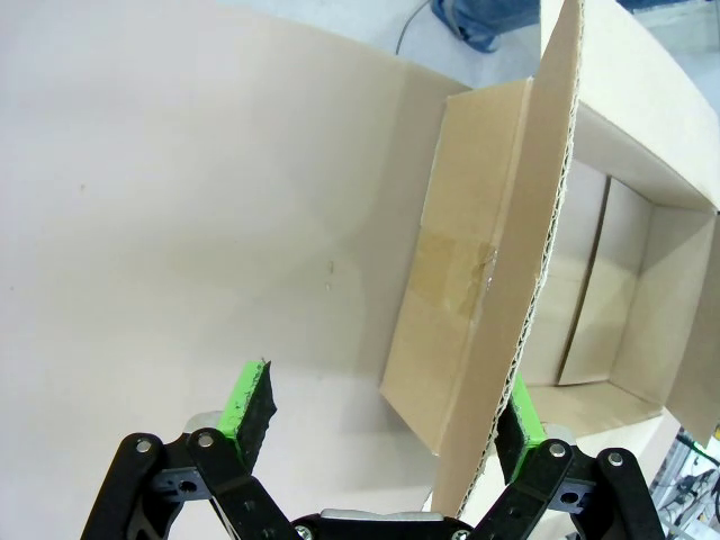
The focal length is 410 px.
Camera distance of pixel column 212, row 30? 0.234 m.
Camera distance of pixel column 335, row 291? 0.312 m.
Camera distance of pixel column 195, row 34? 0.231 m.
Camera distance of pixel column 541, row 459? 0.089 m.
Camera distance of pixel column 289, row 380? 0.315 m.
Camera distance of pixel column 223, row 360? 0.293 m.
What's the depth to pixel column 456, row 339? 0.257 m.
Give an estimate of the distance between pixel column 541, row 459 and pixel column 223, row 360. 0.253 m.
